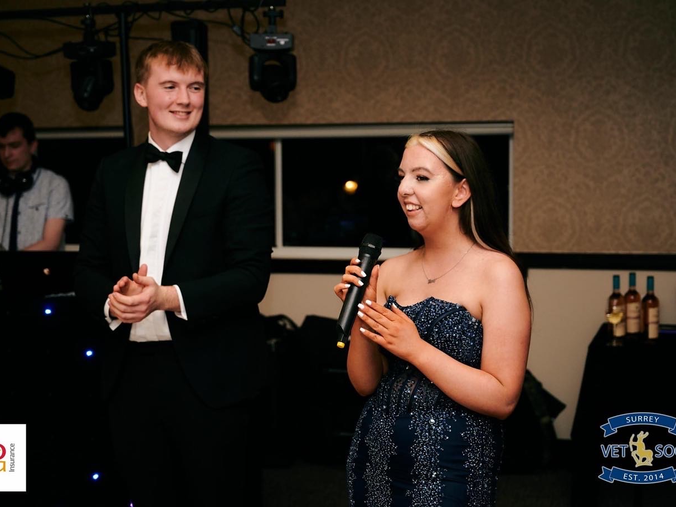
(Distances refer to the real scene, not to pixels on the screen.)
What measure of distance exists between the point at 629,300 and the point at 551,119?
1.14m

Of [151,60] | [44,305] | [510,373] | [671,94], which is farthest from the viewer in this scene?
[671,94]

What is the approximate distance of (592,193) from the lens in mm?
4148

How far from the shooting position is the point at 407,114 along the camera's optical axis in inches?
171

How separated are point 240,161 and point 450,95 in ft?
8.18

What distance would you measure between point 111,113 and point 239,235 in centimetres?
306

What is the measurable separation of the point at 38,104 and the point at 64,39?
1.48ft

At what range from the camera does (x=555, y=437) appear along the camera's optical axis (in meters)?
4.01

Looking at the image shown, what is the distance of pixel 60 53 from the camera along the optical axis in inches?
186

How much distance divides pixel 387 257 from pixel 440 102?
995mm

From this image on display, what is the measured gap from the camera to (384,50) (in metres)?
4.34

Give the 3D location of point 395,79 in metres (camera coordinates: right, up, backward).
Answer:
(0.34, 1.02, -4.33)

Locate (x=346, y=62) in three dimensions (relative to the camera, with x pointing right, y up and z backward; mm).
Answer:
(53, 1143, -4388)

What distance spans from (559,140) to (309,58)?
154 centimetres

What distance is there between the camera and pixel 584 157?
4.14 m

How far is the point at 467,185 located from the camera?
1620 mm

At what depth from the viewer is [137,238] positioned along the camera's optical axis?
2.00 metres

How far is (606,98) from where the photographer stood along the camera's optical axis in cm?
410

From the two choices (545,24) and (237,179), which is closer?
(237,179)

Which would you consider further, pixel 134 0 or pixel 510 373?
pixel 134 0

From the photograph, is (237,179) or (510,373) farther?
(237,179)

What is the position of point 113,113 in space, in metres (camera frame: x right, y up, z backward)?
(-1.44, 0.90, -4.67)

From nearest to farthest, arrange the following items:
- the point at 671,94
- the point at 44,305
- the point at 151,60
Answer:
the point at 151,60 < the point at 44,305 < the point at 671,94
